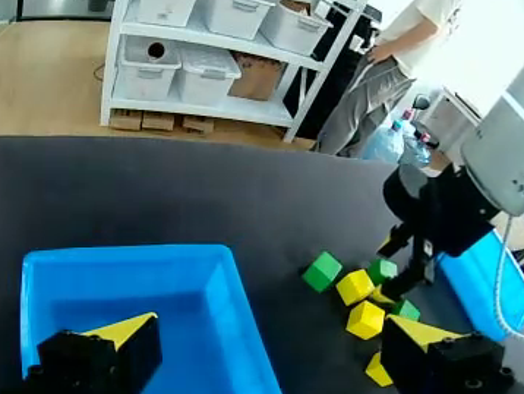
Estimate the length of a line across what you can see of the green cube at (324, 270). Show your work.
Physical size ≈ 4.2 cm
Edge pixels: (310, 285), (336, 259)
Size in the image = sqrt((336 - 310)^2 + (285 - 259)^2) = 37 px
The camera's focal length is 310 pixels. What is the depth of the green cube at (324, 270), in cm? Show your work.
Depth = focal length * physical size / size in the image = 310 * 4.2 / 37 = 35.2 cm
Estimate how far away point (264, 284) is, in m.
0.327
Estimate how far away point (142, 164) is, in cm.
36.8
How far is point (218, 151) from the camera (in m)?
0.444
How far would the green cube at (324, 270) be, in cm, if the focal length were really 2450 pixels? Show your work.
Depth = focal length * physical size / size in the image = 2450 * 4.2 / 37 = 278.1 cm
